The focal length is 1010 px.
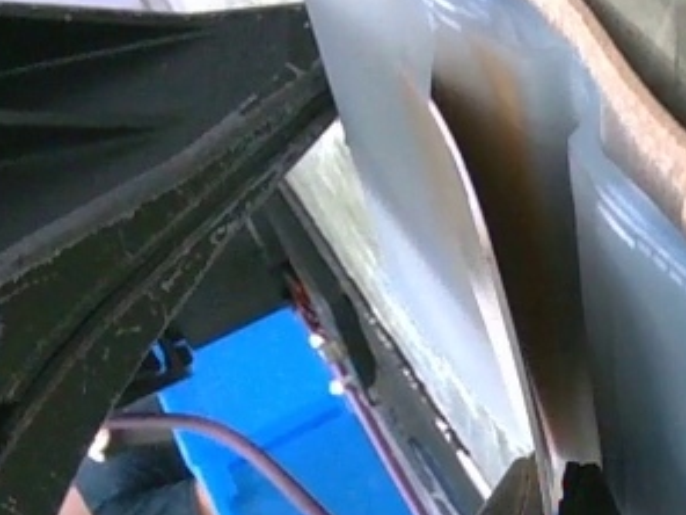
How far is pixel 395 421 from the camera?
44.3cm

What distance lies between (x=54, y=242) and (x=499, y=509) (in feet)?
0.261

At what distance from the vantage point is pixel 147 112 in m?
0.181

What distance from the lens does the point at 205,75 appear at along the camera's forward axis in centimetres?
18.3

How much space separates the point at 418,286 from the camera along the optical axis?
17.9 centimetres

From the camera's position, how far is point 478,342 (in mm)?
160

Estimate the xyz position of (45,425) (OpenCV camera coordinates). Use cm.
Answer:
(-4.5, 2.7, 17.1)

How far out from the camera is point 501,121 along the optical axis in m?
0.117

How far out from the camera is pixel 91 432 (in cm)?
18.0

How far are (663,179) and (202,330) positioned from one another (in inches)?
16.72

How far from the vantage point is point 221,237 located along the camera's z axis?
181 mm

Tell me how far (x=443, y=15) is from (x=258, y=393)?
0.637 metres

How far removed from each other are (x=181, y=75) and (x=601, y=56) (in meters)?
0.107

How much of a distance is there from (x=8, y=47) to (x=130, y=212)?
1.79 inches

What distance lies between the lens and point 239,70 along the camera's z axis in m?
0.182

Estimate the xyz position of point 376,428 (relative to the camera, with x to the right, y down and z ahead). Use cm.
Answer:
(2.0, 9.6, 57.3)

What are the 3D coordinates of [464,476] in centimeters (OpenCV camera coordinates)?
(4.2, 7.6, 34.7)
